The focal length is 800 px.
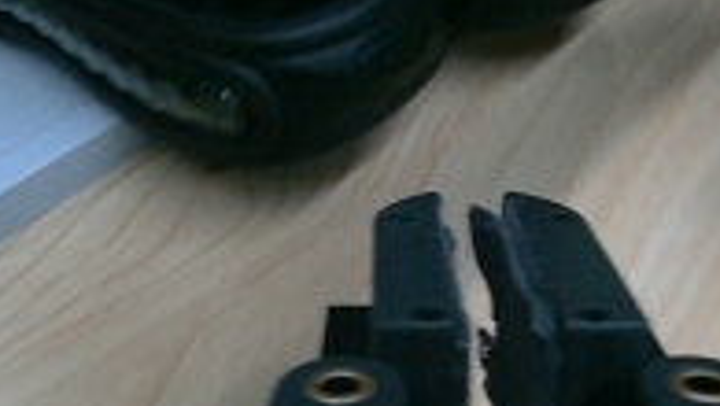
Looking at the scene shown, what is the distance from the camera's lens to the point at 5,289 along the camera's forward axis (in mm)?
169

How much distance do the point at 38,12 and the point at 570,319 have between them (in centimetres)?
14.6

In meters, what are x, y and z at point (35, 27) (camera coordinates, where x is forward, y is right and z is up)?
(0.185, -0.070, 0.038)

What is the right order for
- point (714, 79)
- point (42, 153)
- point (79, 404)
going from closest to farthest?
point (79, 404)
point (42, 153)
point (714, 79)

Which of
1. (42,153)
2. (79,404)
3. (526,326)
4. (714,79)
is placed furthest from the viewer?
(714,79)

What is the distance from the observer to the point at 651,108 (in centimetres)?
22.1

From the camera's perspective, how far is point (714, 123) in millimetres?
220

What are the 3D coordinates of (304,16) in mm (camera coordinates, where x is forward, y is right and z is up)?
(159, -10, 35)

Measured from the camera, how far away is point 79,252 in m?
0.176

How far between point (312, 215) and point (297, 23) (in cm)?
4.7

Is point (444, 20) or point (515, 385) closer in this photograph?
point (515, 385)

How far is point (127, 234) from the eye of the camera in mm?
180

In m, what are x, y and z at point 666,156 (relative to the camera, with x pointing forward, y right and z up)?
(0.210, 0.082, 0.012)

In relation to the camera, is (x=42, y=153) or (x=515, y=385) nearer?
(x=515, y=385)

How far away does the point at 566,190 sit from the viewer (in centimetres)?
19.9

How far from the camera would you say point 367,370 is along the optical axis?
0.249ft

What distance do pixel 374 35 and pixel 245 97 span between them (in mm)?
29

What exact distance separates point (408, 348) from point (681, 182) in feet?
0.488

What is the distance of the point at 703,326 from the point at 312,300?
0.089 metres

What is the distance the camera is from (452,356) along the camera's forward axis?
0.079 metres

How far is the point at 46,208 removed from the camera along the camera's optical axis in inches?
7.12

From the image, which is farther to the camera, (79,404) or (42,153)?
(42,153)

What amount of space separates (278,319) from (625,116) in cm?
11.4
